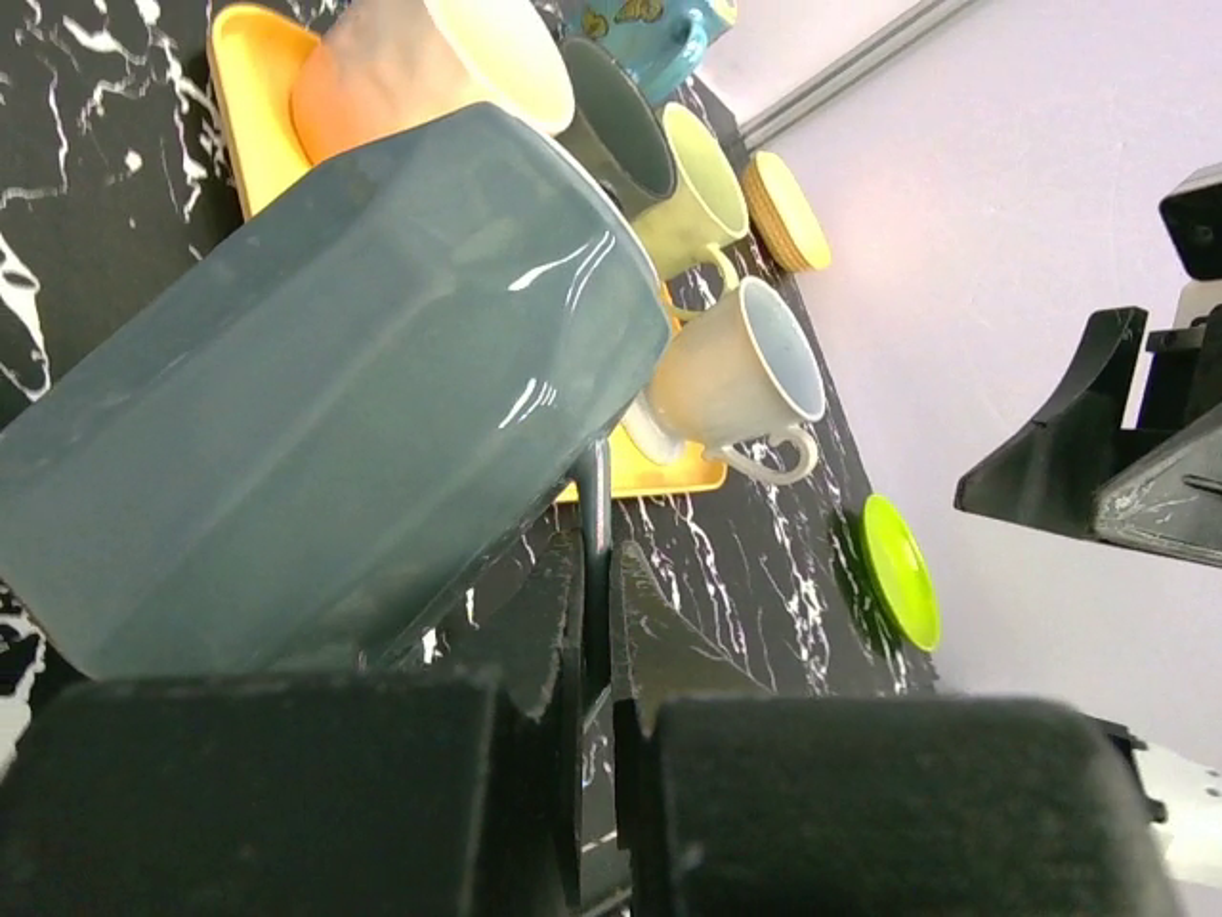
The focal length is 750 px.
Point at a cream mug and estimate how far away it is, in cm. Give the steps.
Position in the image: (736, 377)
Edges: (716, 458), (749, 278)
Size in pixels = sqrt((749 - 716)^2 + (458 - 278)^2) = 183 px
True size: about 10.1 cm
Distance = focal length * true size / size in pixels = 750 * 10.1 / 183 = 41.4 cm
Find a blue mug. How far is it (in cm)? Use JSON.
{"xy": [659, 39], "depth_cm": 55.0}
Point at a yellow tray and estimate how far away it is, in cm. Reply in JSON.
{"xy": [256, 46], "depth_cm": 30.4}
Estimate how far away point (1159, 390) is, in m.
0.305
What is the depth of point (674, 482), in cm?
44.9
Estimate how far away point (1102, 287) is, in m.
0.723
